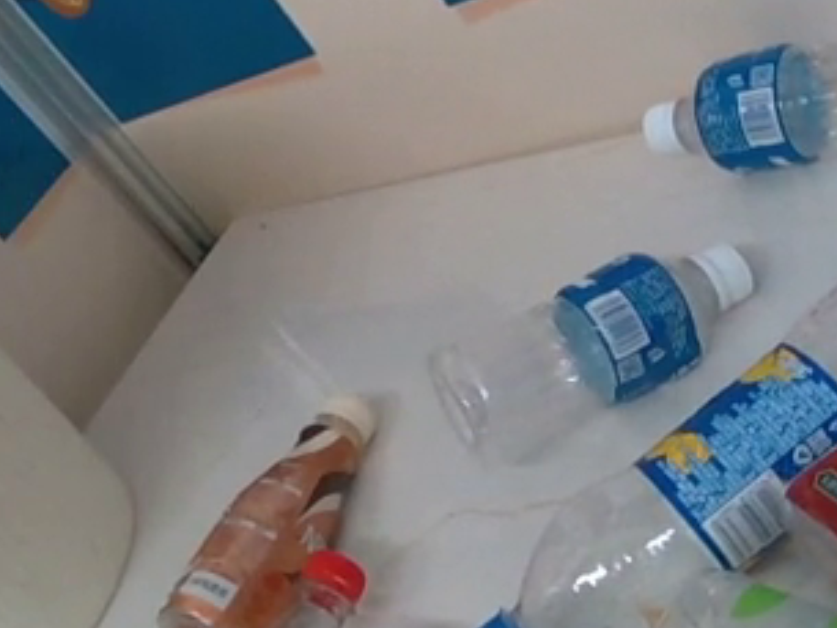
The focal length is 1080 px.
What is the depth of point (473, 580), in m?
0.504
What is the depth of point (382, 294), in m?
0.738
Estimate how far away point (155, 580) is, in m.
0.648
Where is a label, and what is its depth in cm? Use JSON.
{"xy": [725, 470], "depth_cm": 39.7}
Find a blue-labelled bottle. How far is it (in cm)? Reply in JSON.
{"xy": [786, 102], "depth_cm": 55.2}
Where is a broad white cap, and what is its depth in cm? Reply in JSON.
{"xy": [731, 272], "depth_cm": 52.1}
